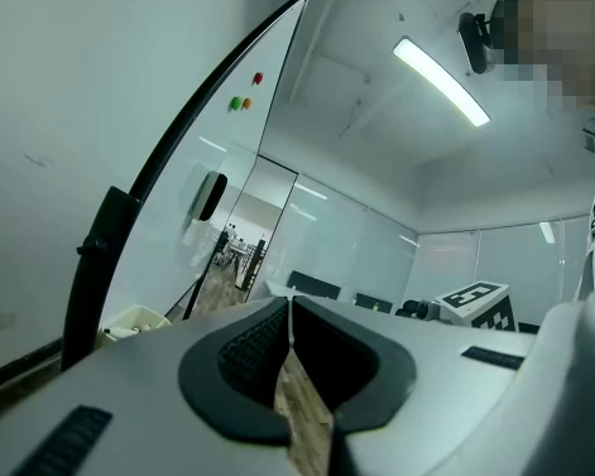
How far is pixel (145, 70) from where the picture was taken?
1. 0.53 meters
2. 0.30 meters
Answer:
1
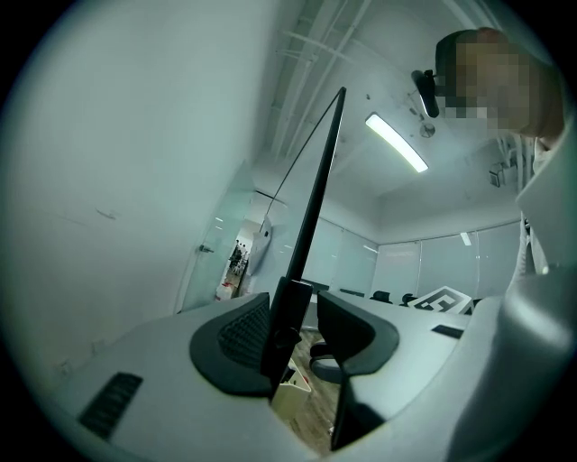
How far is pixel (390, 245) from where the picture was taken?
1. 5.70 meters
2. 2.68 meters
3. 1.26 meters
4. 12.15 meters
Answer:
2
